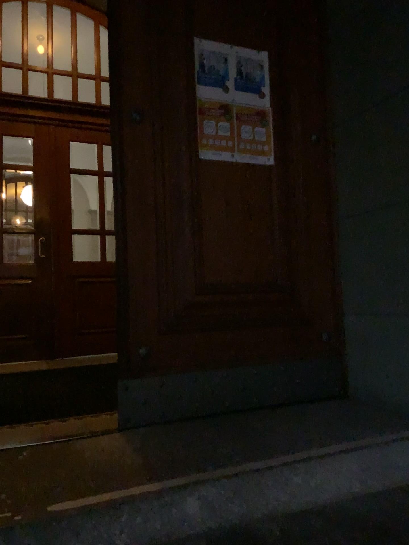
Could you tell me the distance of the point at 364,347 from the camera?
7.48 ft

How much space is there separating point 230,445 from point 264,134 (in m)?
1.52

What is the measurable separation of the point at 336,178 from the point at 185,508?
1.82 metres

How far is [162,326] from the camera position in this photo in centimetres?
207

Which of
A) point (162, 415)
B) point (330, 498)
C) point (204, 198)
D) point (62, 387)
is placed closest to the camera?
point (330, 498)

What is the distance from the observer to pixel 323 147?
2506 millimetres

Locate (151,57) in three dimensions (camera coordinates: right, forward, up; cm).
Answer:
(-25, 215, 100)

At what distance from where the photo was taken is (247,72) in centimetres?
234

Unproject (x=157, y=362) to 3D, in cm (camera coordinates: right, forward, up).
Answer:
(-21, 204, -43)

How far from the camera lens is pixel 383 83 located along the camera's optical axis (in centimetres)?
212

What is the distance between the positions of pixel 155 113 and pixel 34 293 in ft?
11.1

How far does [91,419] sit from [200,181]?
127 centimetres

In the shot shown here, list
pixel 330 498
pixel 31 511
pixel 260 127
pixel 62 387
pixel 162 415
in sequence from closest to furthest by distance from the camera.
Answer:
pixel 31 511 → pixel 330 498 → pixel 162 415 → pixel 260 127 → pixel 62 387

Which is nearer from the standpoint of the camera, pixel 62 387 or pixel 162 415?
pixel 162 415

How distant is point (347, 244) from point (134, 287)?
115 cm

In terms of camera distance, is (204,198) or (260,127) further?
(260,127)

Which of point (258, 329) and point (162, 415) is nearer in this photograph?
point (162, 415)

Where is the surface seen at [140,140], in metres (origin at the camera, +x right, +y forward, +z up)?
(-0.29, 2.09, 0.58)

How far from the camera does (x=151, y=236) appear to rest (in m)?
2.07

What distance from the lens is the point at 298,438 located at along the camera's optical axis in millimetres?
1711

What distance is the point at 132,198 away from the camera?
2.03 metres

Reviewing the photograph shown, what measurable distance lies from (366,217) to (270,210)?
475 mm

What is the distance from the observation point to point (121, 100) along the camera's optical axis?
2043mm
